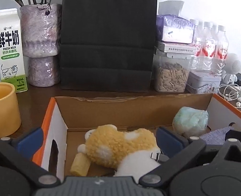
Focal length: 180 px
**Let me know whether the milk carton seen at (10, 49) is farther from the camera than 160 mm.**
yep

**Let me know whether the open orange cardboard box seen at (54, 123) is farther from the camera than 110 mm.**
yep

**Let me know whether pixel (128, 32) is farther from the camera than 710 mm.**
nope

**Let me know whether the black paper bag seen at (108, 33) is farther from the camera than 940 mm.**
nope

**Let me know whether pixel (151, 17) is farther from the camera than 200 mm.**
yep

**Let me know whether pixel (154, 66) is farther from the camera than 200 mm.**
yep

